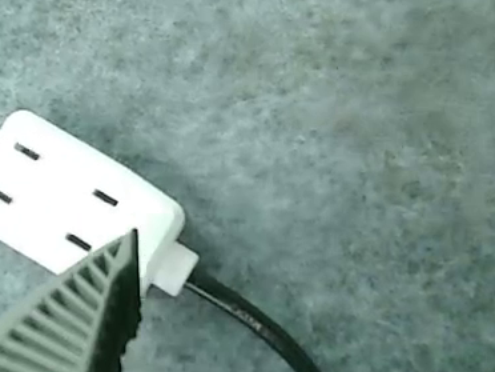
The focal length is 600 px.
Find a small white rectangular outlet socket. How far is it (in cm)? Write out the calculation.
Pixel: (55, 199)
Edge pixels: (51, 271), (115, 162)
Size in pixels = sqrt((115 - 51)^2 + (271 - 162)^2) = 126 px
Real size: about 2.4 cm
Depth = focal length * real size / size in pixels = 600 * 2.4 / 126 = 11.4 cm
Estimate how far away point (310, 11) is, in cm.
13.8
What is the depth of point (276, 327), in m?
0.131
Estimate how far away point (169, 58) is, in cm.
13.8
